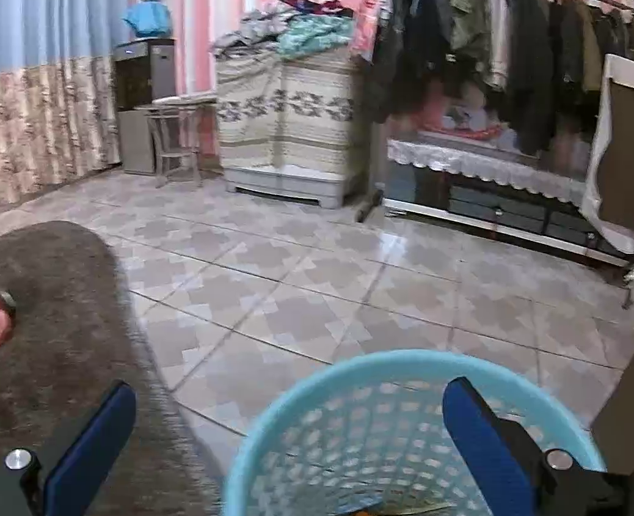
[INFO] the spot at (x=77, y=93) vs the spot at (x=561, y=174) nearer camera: the spot at (x=561, y=174)
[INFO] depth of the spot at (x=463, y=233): 176 cm
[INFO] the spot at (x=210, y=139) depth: 241 cm
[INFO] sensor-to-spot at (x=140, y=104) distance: 233 cm
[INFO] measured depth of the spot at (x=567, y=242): 158 cm
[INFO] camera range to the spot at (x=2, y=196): 184 cm
